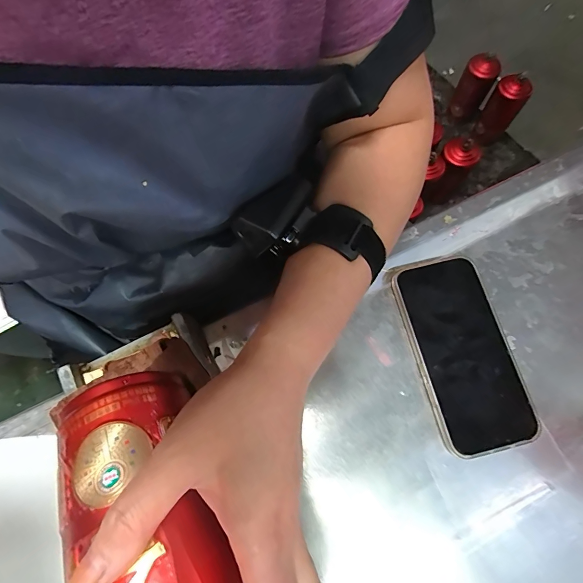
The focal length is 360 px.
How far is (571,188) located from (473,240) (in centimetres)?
11.8

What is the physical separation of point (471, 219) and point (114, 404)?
326 mm

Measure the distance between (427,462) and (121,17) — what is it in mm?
334

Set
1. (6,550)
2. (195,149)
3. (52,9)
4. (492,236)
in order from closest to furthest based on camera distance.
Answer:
(52,9)
(195,149)
(6,550)
(492,236)

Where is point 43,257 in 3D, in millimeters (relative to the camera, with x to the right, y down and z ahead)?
(-149, -20, 213)

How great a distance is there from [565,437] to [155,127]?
1.220ft

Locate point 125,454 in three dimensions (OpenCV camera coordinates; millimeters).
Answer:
(-83, 82, 179)

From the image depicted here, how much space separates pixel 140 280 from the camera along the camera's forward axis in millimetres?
299

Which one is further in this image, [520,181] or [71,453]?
[520,181]

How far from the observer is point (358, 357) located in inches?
11.96

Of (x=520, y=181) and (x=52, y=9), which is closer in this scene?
(x=52, y=9)

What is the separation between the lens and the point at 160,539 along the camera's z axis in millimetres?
160

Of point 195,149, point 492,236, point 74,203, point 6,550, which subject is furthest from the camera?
point 492,236

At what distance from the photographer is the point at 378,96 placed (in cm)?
23.6

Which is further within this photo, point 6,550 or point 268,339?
point 6,550

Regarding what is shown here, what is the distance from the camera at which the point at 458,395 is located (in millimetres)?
282

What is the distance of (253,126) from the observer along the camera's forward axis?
0.696 ft

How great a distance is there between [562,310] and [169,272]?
13.57 inches

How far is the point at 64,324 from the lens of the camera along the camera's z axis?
1.157 ft

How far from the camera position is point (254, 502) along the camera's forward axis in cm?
15.5

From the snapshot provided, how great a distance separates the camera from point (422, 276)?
31.1 cm

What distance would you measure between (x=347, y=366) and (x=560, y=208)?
0.845 feet

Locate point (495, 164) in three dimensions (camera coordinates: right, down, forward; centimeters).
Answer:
(56.8, -35.4, 99.2)
